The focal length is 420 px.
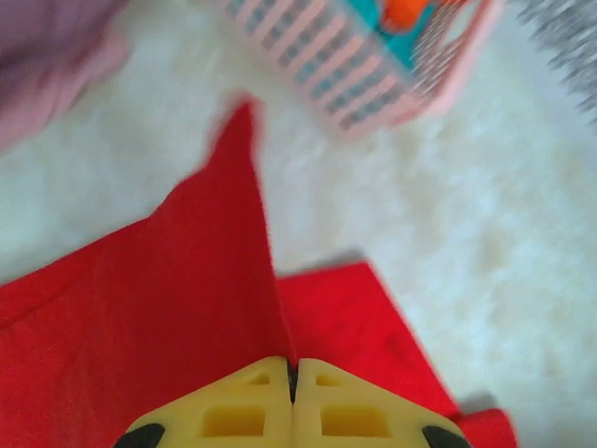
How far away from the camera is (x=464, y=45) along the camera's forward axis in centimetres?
27.8

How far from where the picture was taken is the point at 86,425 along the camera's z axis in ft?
0.604

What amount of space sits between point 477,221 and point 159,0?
1.011 feet

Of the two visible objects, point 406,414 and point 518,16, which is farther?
point 518,16

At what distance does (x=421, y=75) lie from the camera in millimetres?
293

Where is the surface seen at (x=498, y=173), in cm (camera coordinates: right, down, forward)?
(19.5, -4.9, 40.9)

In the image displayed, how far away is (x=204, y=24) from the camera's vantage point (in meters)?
0.270

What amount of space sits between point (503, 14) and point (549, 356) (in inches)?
13.49

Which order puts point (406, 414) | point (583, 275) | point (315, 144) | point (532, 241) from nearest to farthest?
1. point (406, 414)
2. point (315, 144)
3. point (532, 241)
4. point (583, 275)

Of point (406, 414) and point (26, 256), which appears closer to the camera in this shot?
point (406, 414)

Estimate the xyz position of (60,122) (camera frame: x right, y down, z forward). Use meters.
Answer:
(-0.125, -0.054, 0.215)

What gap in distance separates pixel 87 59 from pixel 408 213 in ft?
0.803

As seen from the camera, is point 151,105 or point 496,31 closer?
point 151,105

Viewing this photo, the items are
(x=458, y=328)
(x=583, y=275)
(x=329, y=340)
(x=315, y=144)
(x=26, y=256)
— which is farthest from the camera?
(x=583, y=275)

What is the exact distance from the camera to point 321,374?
83mm

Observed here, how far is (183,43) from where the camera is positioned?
260 mm

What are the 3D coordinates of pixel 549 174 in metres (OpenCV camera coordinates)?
(0.276, -0.054, 0.459)

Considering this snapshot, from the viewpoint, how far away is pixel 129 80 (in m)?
0.238

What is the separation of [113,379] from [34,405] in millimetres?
34

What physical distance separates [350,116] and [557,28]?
11.06 inches

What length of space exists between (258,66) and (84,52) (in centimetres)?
11.6

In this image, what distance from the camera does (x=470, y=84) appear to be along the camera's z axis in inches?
16.26

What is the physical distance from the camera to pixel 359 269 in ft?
0.956
